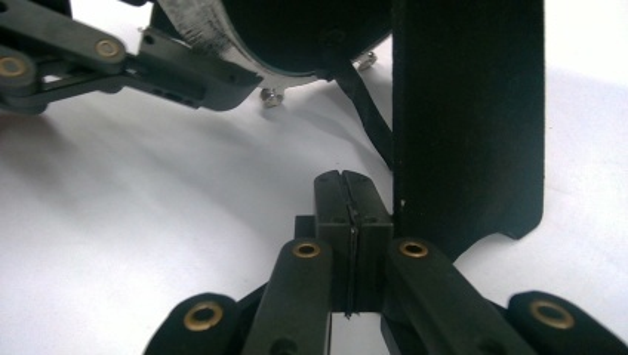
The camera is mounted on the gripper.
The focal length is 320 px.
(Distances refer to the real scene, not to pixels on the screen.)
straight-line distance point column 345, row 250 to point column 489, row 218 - 2.4 inches.
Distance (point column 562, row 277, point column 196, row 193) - 5.6 inches.
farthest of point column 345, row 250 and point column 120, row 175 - Point column 120, row 175.
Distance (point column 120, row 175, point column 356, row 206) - 4.5 inches.
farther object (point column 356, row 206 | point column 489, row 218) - Point column 489, row 218.
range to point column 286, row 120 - 6.3 inches.
